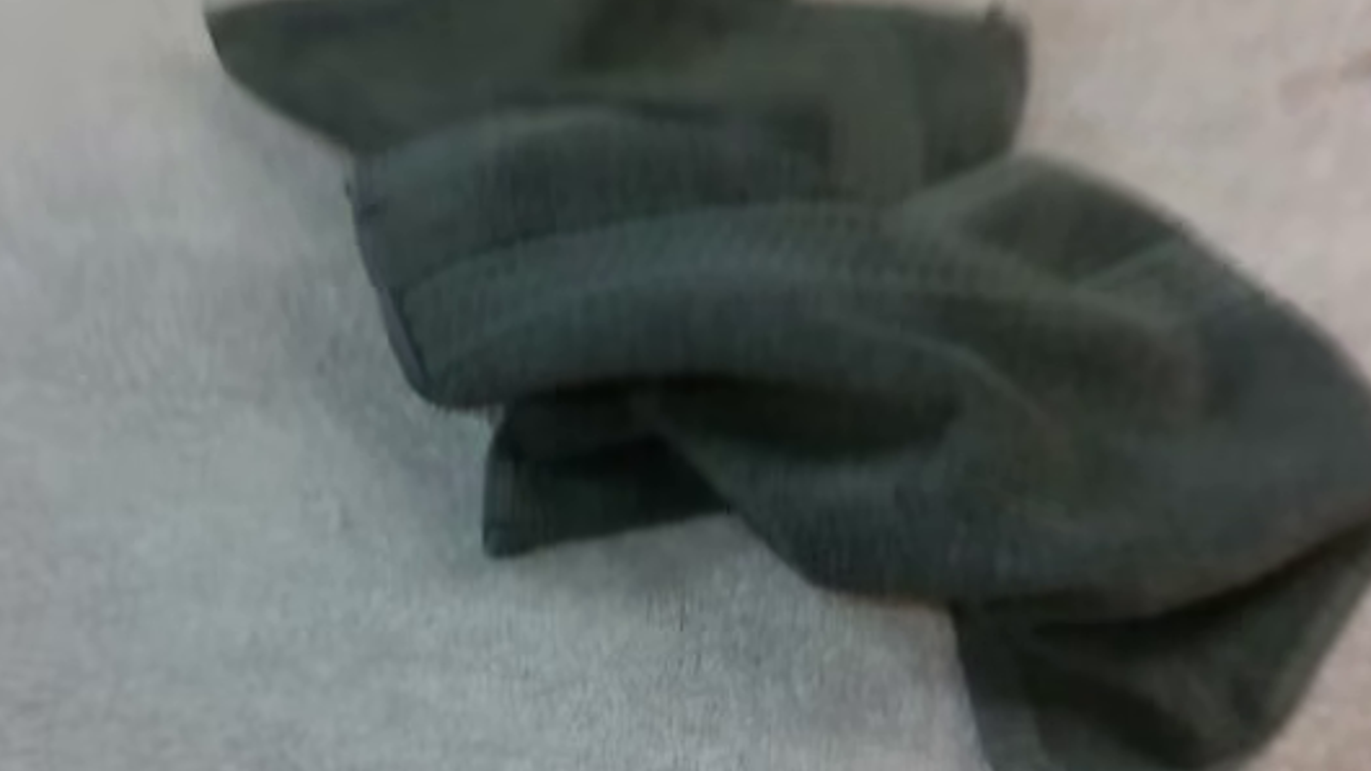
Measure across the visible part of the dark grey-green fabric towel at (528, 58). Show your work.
Physical size ≈ 24.2 cm
Endpoints: (211, 30), (1020, 103)
Size in the image = √((1020 − 211)² + (103 − 30)²) = 812 px
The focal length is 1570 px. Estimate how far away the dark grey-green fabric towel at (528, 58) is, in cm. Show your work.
Depth = focal length × physical size / size in the image = 1570 × 24.2 / 812 = 46.8 cm
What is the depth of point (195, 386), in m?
0.452
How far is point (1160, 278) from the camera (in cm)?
41.5
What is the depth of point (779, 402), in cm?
39.0
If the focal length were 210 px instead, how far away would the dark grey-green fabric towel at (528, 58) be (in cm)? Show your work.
Depth = focal length × physical size / size in the image = 210 × 24.2 / 812 = 6.3 cm
